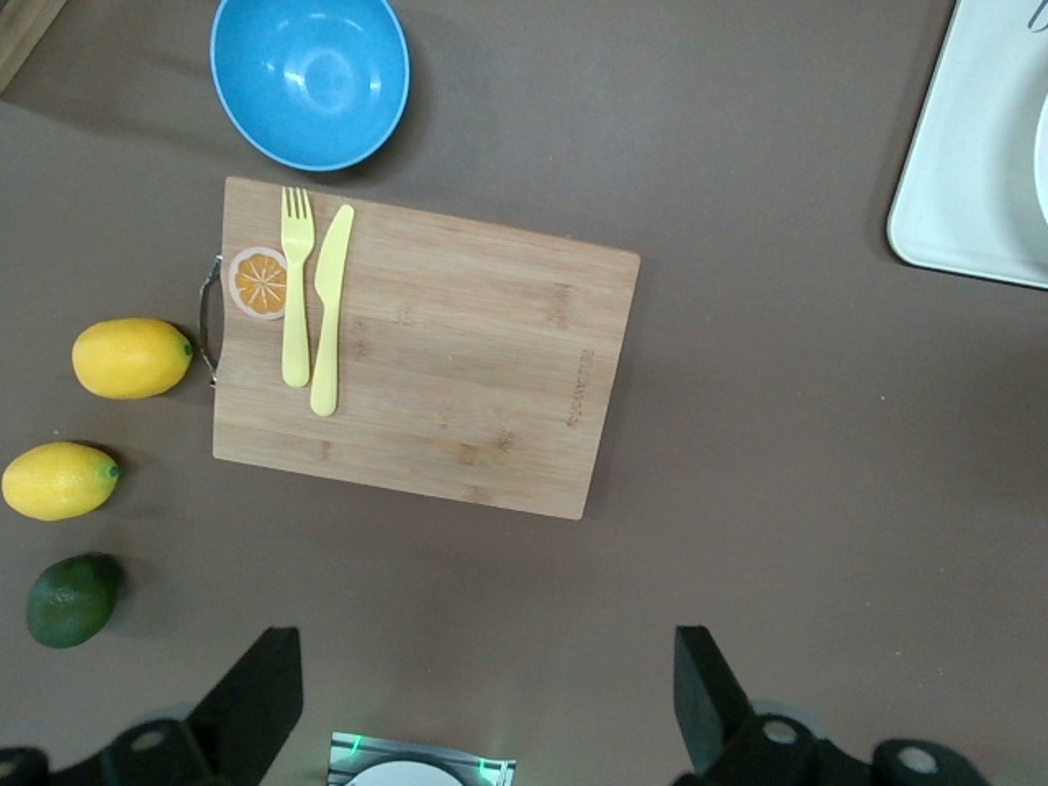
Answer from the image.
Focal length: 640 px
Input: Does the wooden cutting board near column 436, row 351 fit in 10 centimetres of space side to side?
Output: no
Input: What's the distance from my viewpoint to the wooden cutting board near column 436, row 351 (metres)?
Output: approximately 0.523 metres
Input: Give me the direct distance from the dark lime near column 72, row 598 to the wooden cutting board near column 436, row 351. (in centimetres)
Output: approximately 38.2 centimetres
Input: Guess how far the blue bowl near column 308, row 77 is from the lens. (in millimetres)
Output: approximately 471 millimetres
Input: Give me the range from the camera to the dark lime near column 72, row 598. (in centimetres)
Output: approximately 54.3 centimetres
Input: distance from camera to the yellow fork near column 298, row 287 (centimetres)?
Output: approximately 50.3 centimetres
